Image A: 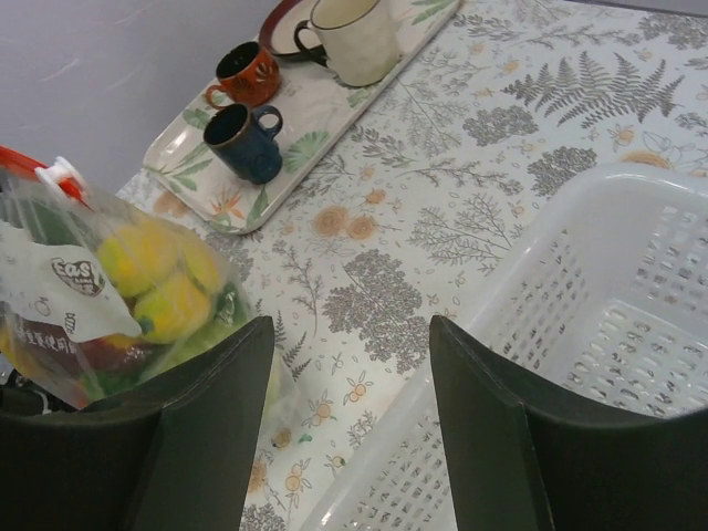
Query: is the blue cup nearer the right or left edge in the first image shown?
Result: left
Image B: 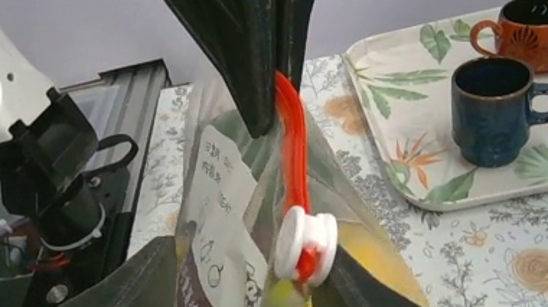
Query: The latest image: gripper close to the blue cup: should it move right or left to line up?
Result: right
